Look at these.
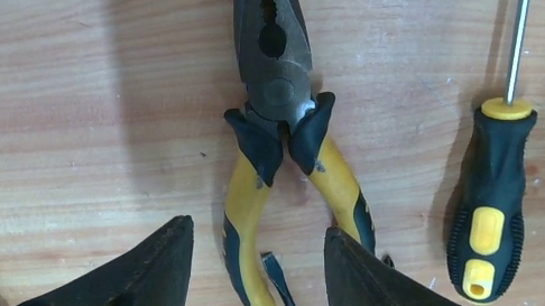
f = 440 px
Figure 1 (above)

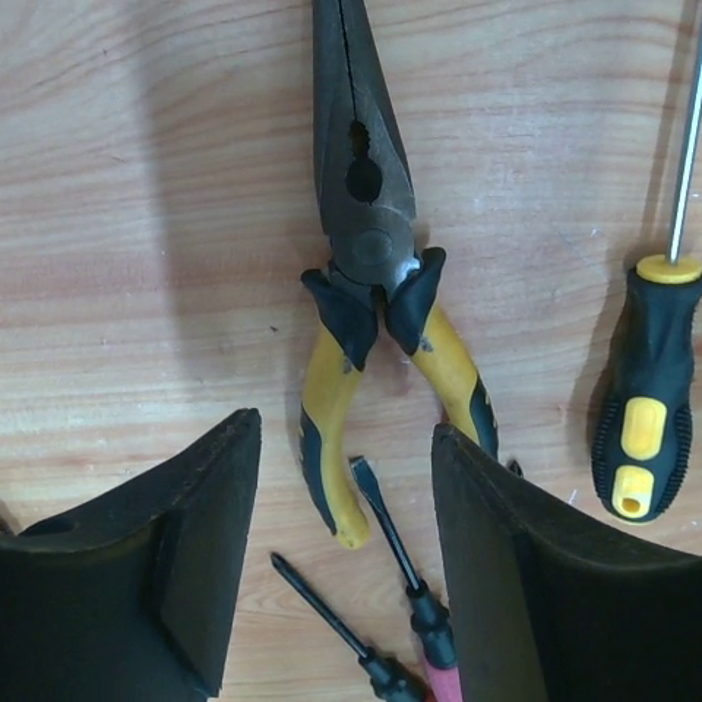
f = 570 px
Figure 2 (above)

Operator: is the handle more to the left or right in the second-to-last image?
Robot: Right.
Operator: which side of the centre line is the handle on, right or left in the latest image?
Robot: Right.
